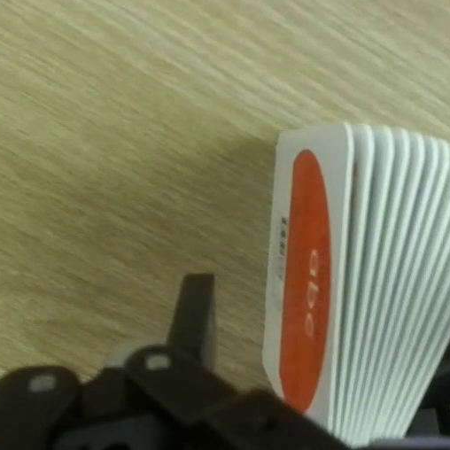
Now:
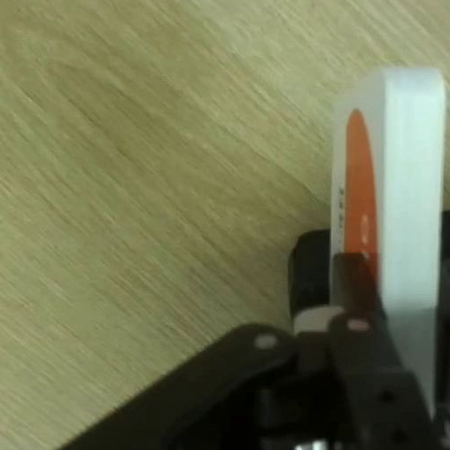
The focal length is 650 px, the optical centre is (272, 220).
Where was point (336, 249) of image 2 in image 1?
moved
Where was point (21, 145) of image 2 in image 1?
hidden
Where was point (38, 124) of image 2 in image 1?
hidden
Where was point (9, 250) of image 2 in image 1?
out of view
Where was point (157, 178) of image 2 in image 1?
hidden
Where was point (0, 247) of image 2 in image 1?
out of view
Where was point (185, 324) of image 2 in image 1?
out of view
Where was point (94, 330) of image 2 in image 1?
out of view
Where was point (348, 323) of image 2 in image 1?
on the gripper
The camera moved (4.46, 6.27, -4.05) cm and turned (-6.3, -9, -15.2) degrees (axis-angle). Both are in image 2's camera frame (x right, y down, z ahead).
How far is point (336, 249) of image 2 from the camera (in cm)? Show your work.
In image 1: it moved, so can't triangulate
Estimated depth ≈ 19.5 cm
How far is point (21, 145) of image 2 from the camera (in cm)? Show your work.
In image 1: hidden, so can't triangulate
Estimated depth ≈ 30.3 cm
